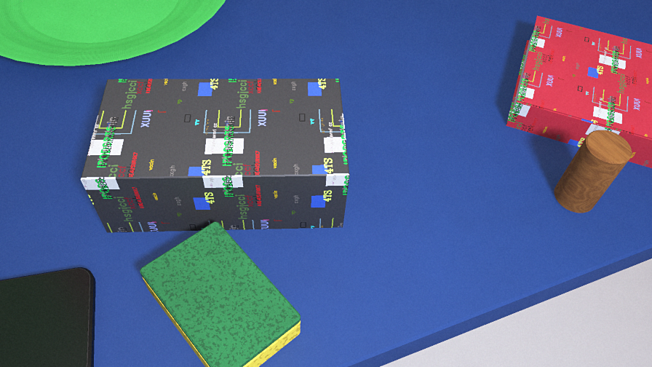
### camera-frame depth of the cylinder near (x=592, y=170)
37.0 centimeters

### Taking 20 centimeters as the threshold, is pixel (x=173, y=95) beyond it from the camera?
yes

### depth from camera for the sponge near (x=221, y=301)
32.3 centimeters

